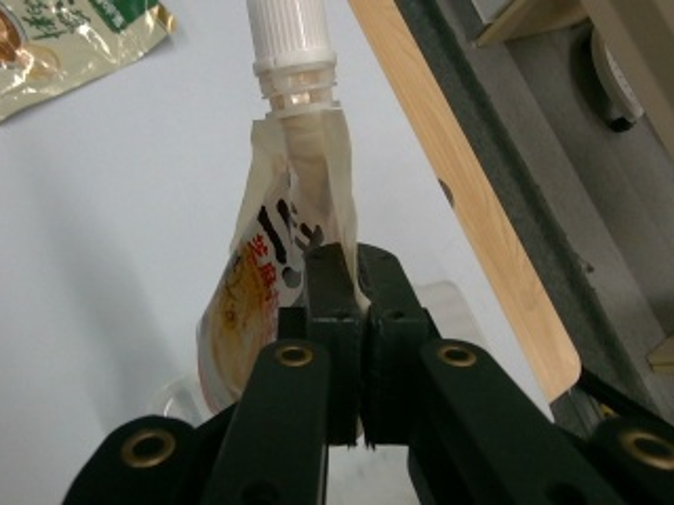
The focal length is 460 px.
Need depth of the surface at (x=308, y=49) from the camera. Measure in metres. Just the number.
0.095
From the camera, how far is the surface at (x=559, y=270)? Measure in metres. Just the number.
1.415
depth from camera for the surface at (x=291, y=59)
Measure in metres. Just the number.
0.095
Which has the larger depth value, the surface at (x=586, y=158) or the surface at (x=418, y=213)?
surface at (x=586, y=158)
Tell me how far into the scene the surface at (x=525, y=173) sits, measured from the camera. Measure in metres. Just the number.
1.472
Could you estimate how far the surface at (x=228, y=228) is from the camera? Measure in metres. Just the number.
0.377
